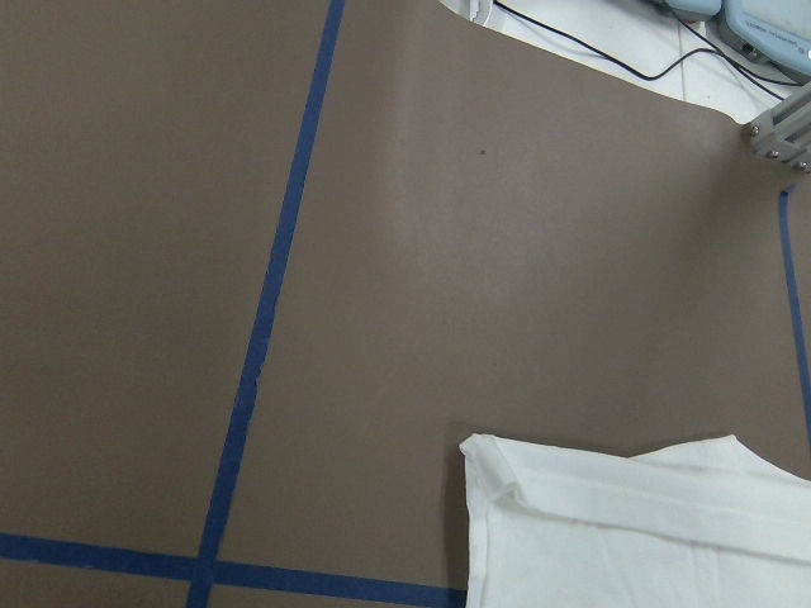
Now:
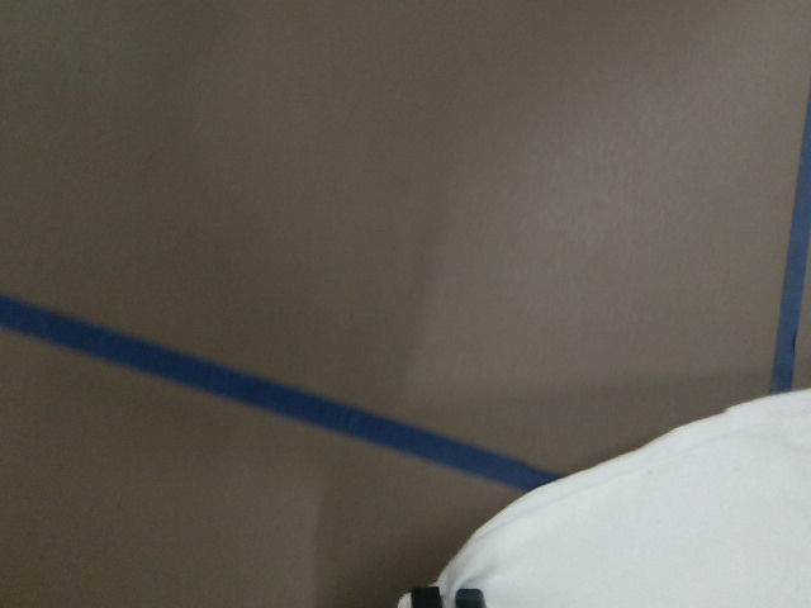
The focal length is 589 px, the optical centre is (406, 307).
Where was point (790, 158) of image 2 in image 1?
[791, 339]
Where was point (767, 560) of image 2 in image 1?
out of view
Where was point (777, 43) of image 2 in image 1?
[769, 268]
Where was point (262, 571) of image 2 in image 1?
out of view
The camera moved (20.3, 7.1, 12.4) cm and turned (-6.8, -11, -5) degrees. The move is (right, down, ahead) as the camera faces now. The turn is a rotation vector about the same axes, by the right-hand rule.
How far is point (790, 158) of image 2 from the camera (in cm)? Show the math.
Same point in image 1: (791, 339)
Lens distortion: small
Without the rotation = (791, 339) rotated by (6.8, 11, 5) degrees = (974, 313)
Disparity in x = 974 − 790 = 184 px
Pixels from centre = 974 − 406 = 568 px
Depth = (focal length × move right − pixels from centre × move ahead) / disparity = (589 × 20.3 − 568 × 12.4) / 184 = (11956.7 − 7043.2) / 184 = 4913.5 / 184 = 26.7 cm
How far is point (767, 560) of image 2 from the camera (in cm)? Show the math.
Same point in image 1: out of view, so can't triangulate
Depth by eye ≈ 22.3 cm
